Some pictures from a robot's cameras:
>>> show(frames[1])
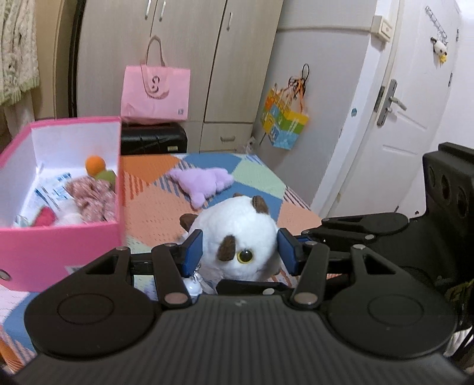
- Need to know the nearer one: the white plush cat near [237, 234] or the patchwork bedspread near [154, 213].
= white plush cat
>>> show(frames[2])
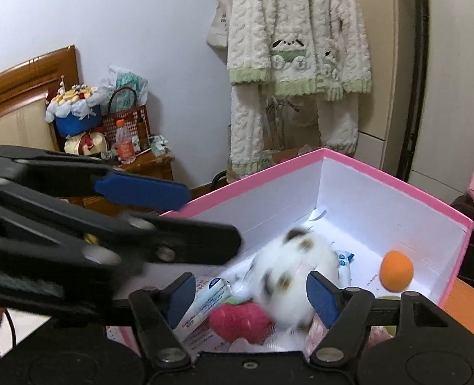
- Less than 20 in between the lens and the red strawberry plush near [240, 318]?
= Yes
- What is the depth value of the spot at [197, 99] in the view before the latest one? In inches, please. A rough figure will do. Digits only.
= 44
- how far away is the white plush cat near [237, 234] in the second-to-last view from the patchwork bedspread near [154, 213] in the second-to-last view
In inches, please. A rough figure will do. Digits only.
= 9
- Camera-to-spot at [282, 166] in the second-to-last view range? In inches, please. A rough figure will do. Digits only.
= 47
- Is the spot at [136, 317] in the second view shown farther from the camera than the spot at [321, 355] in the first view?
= Yes
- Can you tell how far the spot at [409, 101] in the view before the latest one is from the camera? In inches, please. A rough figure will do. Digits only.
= 31
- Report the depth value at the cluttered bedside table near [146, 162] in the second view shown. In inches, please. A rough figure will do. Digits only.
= 39
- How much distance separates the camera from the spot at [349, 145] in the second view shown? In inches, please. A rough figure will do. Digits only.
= 44
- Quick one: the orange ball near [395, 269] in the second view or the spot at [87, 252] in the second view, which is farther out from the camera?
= orange ball near [395, 269] in the second view
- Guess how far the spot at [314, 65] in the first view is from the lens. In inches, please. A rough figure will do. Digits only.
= 35
